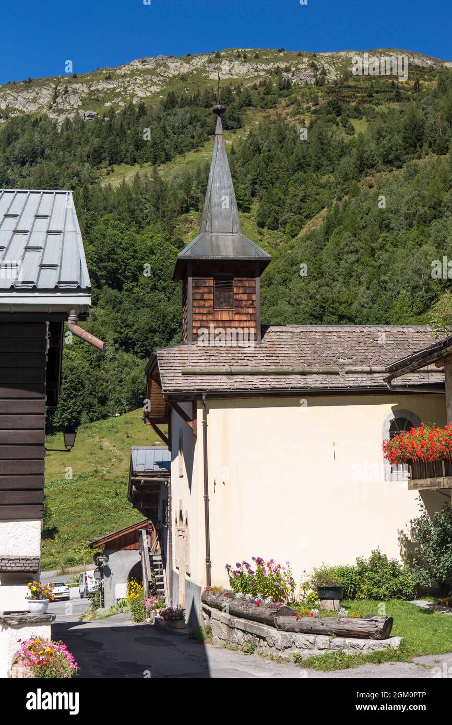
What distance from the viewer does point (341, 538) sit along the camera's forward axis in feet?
51.6

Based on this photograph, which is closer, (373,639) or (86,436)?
(373,639)

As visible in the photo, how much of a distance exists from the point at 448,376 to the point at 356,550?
443 centimetres

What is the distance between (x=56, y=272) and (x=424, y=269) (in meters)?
57.8

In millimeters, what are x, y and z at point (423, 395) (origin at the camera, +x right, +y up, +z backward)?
(4562, -765, -16516)

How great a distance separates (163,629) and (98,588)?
12027 mm

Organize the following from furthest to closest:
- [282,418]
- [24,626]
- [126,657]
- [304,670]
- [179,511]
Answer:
[179,511] > [282,418] > [126,657] > [304,670] > [24,626]

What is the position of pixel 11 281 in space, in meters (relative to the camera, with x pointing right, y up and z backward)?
(-2.32, 0.87, -7.73)

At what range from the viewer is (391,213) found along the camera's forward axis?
77.2 metres

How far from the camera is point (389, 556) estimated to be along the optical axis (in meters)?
15.9

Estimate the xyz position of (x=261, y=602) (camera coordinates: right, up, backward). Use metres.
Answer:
(0.67, -4.49, -13.40)

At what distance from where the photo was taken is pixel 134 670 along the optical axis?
11.8 metres

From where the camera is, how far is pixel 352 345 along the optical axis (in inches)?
711

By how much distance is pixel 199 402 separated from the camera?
15.8 meters

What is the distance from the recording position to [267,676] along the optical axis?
10383 mm

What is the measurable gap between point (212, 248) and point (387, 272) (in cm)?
5185

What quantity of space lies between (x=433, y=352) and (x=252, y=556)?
5742mm

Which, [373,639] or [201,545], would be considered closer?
[373,639]

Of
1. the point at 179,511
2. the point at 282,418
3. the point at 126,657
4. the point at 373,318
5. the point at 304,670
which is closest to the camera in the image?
the point at 304,670

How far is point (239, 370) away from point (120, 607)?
542 inches

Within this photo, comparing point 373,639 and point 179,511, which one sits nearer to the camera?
point 373,639

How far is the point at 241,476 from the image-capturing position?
15586mm

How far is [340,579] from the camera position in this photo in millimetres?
15078
